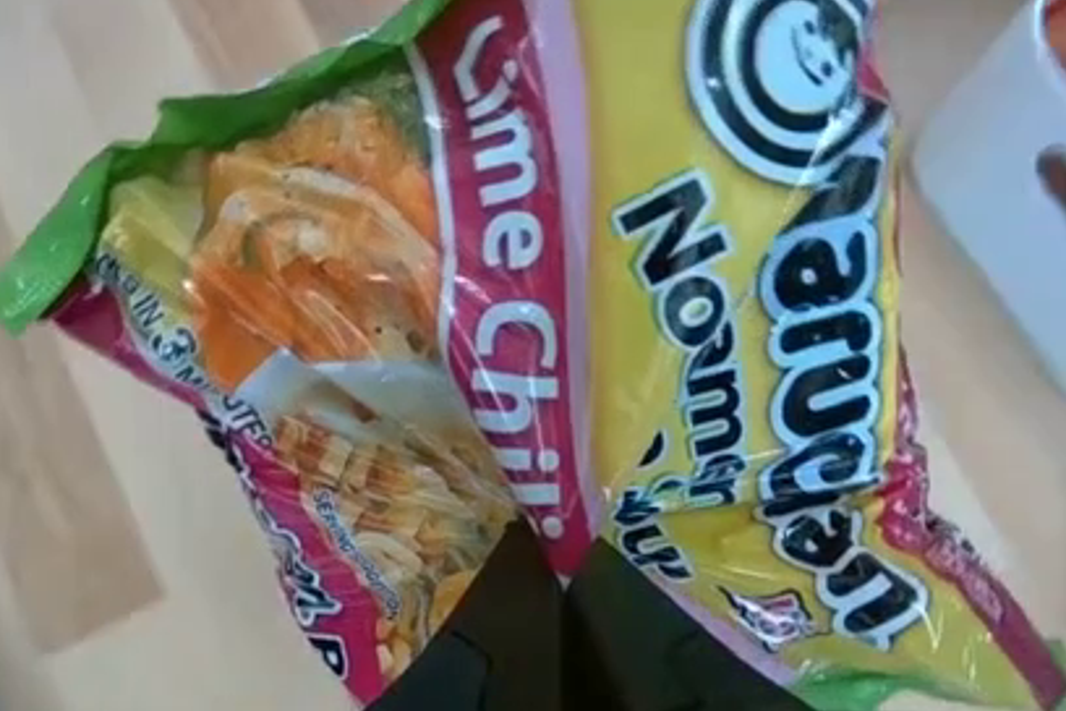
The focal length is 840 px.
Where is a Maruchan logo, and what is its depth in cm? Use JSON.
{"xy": [777, 24], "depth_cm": 8.0}
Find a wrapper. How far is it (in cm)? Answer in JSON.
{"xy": [492, 260], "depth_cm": 8.8}
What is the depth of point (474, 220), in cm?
8.8
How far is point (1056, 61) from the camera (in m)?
0.247
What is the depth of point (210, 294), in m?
0.099
